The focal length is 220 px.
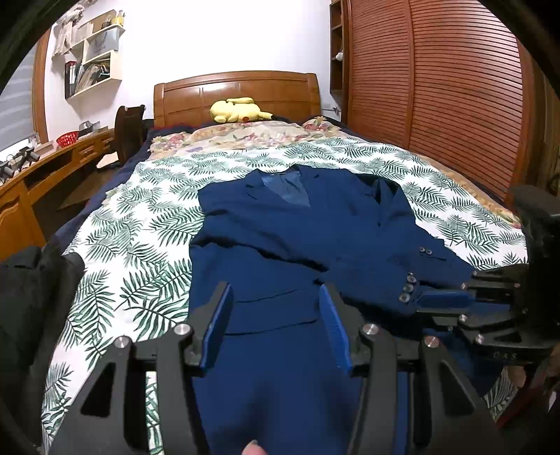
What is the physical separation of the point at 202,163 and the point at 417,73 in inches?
47.70

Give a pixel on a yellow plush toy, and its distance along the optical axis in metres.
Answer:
(238, 110), 1.439 metres

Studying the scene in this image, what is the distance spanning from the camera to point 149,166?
823 millimetres

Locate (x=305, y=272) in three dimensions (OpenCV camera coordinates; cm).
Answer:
(3.8, 5.5, 29.0)

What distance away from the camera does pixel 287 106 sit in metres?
1.684

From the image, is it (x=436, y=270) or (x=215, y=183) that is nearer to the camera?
(x=436, y=270)

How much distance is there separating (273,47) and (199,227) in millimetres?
1980

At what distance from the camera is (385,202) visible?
0.408 meters

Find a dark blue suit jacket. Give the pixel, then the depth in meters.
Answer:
[300, 224], 0.385 meters

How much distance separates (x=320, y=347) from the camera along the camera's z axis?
0.628ft

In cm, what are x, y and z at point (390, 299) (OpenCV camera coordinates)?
(12.1, 7.2, 20.1)

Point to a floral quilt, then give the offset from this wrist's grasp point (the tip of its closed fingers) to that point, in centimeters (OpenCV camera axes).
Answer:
(244, 137), offset (-21.9, -66.6, 118.4)

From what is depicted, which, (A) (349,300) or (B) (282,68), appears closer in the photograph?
(A) (349,300)

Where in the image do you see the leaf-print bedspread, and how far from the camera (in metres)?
[133,245], 0.357 metres

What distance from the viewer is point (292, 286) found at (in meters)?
0.264

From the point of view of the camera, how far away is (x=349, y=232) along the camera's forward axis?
36.7cm

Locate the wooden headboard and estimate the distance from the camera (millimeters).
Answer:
(238,91), 1531 millimeters

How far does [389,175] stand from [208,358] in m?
0.773

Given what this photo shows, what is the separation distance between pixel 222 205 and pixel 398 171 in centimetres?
62.6

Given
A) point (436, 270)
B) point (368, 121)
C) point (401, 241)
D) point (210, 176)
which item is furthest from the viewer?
point (368, 121)

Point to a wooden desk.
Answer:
[52, 164]

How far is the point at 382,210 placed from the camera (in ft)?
1.312

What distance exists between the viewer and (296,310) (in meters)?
0.230
